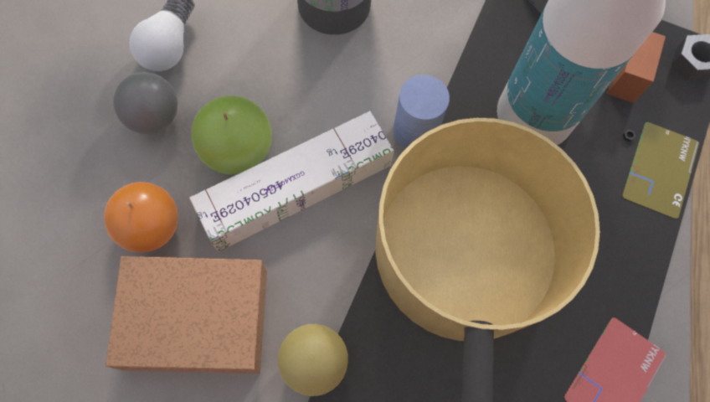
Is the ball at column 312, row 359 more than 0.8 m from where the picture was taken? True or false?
False
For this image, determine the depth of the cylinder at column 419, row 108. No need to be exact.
0.56 m
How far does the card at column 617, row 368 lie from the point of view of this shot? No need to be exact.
0.56 m
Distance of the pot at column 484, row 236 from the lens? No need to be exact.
0.59 m
